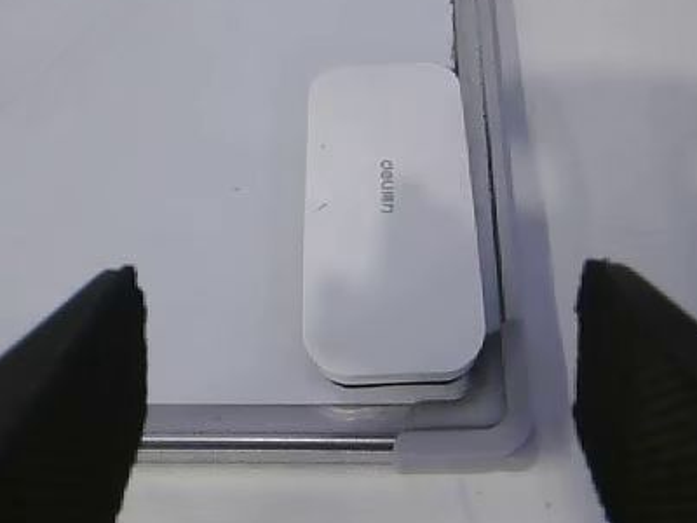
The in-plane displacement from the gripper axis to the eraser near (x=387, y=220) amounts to 14 millimeters to the right and 84 millimeters down.
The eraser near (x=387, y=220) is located 192 millimeters from the end effector's fingertips.
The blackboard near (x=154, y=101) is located 281 millimeters from the end effector's fingertips.
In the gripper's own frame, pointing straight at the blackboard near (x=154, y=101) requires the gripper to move down.
